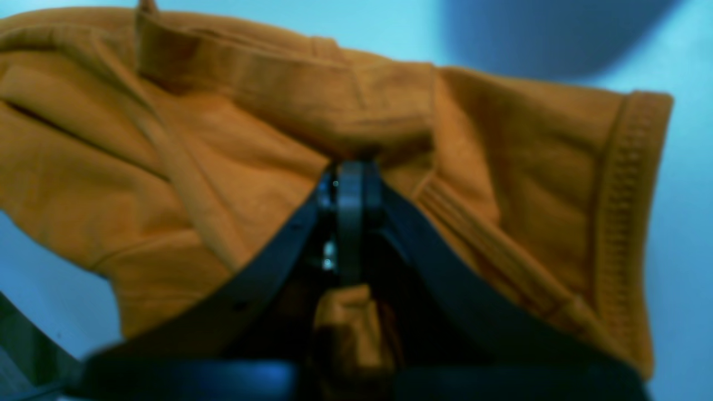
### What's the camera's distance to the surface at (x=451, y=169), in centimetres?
10.9 centimetres

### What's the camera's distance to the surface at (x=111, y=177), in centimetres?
14.8 centimetres

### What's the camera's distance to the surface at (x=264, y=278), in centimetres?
6.7 centimetres

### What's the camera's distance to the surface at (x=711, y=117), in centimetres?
9.4 centimetres

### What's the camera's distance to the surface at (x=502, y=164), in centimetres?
10.6 centimetres

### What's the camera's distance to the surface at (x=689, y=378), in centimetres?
9.6 centimetres

